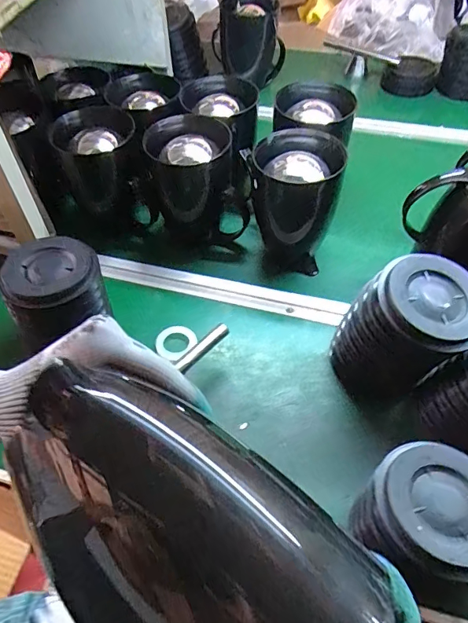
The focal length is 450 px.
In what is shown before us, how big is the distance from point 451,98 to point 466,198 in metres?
0.668

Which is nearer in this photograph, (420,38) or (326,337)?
(326,337)

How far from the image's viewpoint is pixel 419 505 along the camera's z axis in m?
0.426

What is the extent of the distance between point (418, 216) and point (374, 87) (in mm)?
623

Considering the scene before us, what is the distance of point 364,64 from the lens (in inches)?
44.52

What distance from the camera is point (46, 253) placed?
57.8 cm

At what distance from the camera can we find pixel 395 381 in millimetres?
592

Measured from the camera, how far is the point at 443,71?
3.512 ft

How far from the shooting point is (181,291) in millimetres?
714

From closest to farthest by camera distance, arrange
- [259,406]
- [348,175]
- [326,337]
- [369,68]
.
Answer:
[259,406] < [326,337] < [348,175] < [369,68]

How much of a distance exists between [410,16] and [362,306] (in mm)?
1557

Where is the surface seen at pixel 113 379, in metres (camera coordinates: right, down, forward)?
(-0.069, 0.039, 0.255)

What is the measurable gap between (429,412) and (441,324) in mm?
154

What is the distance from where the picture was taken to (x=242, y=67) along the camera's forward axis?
1.004 m

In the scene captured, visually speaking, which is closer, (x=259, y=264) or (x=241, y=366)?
(x=241, y=366)

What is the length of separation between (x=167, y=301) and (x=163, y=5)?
673 mm

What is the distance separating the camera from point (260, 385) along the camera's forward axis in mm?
618

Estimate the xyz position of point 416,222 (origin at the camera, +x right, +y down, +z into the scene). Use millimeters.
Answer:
(261, -127, 654)

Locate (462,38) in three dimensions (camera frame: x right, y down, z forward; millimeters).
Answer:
(501, -598, 998)

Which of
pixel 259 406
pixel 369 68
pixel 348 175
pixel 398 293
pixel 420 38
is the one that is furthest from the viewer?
pixel 420 38

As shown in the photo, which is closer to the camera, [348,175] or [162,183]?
[162,183]

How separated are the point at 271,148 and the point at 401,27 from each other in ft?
4.439

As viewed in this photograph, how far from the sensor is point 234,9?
991mm
